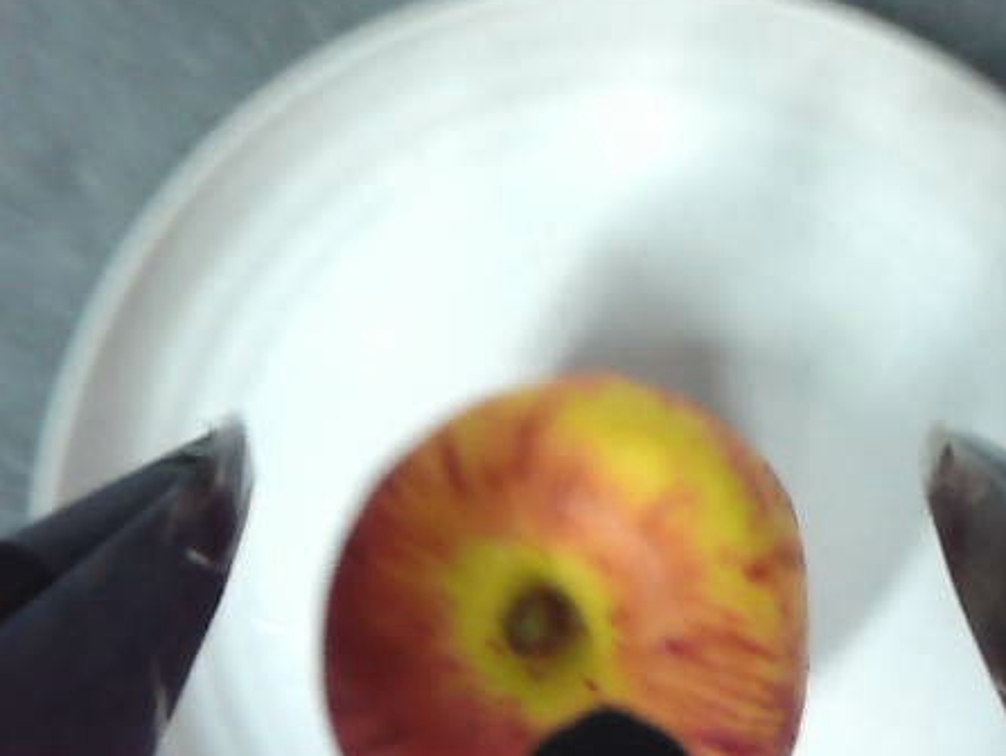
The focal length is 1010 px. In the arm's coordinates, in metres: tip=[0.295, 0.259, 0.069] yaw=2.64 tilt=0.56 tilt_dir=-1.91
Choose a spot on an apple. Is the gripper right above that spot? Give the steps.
Apple: at (583, 549)
Going straight down, the gripper lands at: (592, 450)
Gap right in the image ≈ -0.001 m
Gap up in the image ≈ -0.013 m
Image right, in the arm's axes = (cos(yaw), sin(yaw)) = (cos(2.64), sin(2.64)) = (-0.877, 0.481)
Image up, in the arm's axes = (-sin(yaw), cos(yaw)) = (-0.481, -0.877)
Move = gap right × image right + gap up × image up = -0.001 × (-0.877, 0.481) + (-0.013) × (-0.481, -0.877) = (0.007, 0.011) m
Goal = tip + move = (0.295, 0.259) + (0.007, 0.011) = (0.302, 0.270) m
Length of the move = √(0.007² + 0.011²) = 0.013 m
Lined up (within 0.02 m)? 0.013 < 0.02, so yes
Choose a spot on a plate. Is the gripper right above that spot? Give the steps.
Plate: at (718, 188)
Going straight down, the gripper lands at: (592, 450)
Gap right in the image ≈ 0.018 m
Gap up in the image ≈ 0.048 m
Image right, in the arm's axes = (cos(yaw), sin(yaw)) = (cos(2.64), sin(2.64)) = (-0.877, 0.481)
Image up, in the arm's axes = (-sin(yaw), cos(yaw)) = (-0.481, -0.877)
Move = gap right × image right + gap up × image up = 0.018 × (-0.877, 0.481) + 0.048 × (-0.481, -0.877) = (-0.039, -0.033) m
Goal = tip + move = (0.295, 0.259) + (-0.039, -0.033) = (0.256, 0.226) m
Length of the move = √((-0.039)² + (-0.033)²) = 0.051 m
Lined up (within 0.02 m)? 0.051 ≥ 0.02, so no
